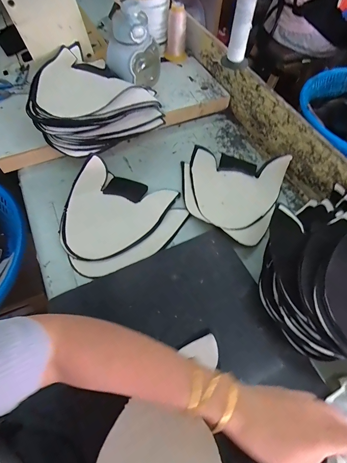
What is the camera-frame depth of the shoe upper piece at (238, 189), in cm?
54.0
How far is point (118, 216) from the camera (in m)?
0.474
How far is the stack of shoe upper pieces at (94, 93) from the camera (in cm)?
56.1
